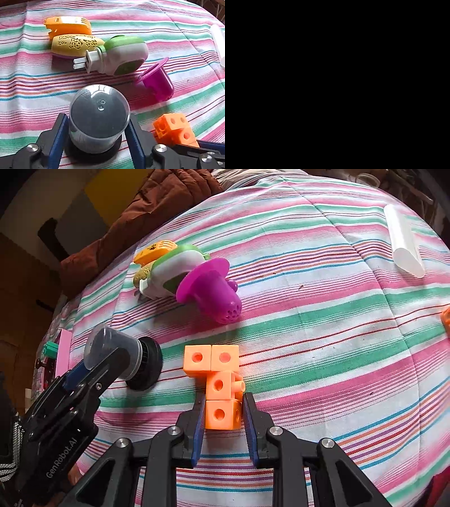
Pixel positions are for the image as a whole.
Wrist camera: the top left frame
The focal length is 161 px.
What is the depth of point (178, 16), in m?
0.368
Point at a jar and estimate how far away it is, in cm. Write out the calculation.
Pixel: (98, 118)
Edges: (70, 102), (120, 135)
Size in pixels = sqrt((120 - 70)**2 + (135 - 102)**2) = 60 px
Real size ~ 3.9 cm
Depth = focal length * real size / size in pixels = 161 * 3.9 / 60 = 10.5 cm
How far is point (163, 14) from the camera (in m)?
0.353
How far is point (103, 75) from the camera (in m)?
0.208
